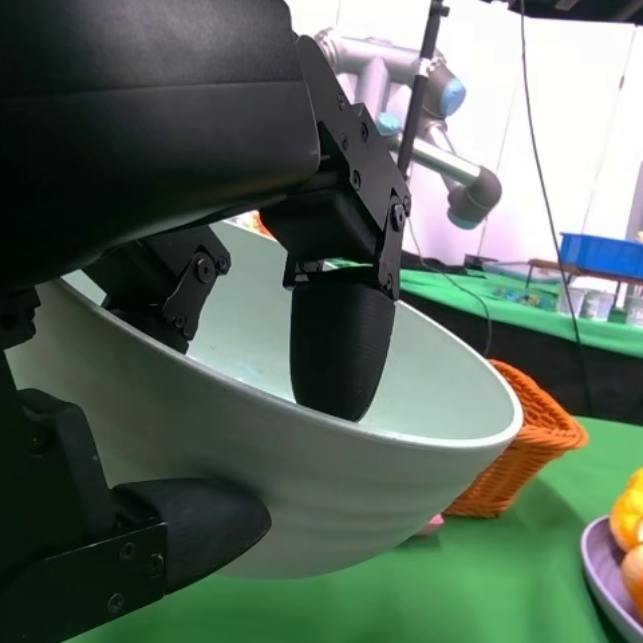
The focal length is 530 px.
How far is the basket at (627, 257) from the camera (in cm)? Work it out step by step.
Real size ≈ 7.3 cm
Edges: (624, 276), (630, 242)
Size in the image = √((630 - 624)² + (276 - 242)²) = 35 px
Depth = focal length · real size / size in the image = 530 · 7.3 / 35 = 110.5 cm
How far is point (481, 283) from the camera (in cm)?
123.8
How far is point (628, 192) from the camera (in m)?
2.09
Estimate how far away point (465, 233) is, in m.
2.10
